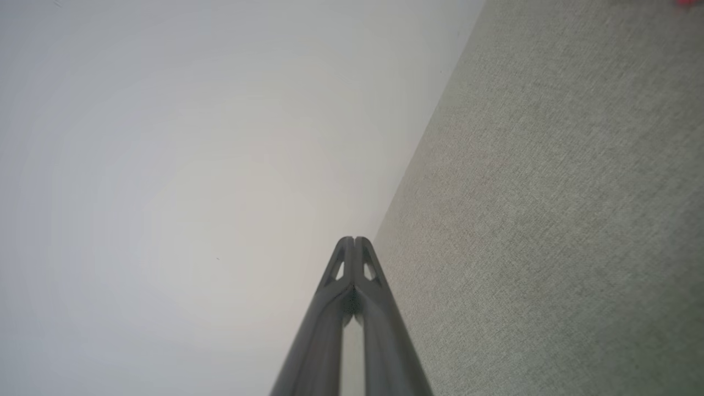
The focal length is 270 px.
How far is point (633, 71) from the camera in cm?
13.0

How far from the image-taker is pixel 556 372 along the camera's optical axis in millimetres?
138

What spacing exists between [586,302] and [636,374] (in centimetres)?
3.4

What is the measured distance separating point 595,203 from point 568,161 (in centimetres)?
3.1

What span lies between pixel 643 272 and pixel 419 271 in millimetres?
201

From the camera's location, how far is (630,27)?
13.4cm

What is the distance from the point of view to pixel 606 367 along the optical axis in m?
0.117

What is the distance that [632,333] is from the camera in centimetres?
11.1

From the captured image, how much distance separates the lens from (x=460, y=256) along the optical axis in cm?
23.5

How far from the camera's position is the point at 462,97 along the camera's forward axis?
304 mm

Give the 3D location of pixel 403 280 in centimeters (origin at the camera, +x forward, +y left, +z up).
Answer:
(33.3, -6.6, -10.2)

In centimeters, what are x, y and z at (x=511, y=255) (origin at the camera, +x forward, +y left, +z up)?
(18.3, -11.0, -3.9)

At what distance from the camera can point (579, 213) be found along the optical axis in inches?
5.66

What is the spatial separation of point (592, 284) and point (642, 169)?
6.0 centimetres

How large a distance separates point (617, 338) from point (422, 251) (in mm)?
192

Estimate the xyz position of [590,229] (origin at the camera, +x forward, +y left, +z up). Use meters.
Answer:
(0.136, -0.126, -0.016)

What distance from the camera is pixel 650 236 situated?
0.111 metres
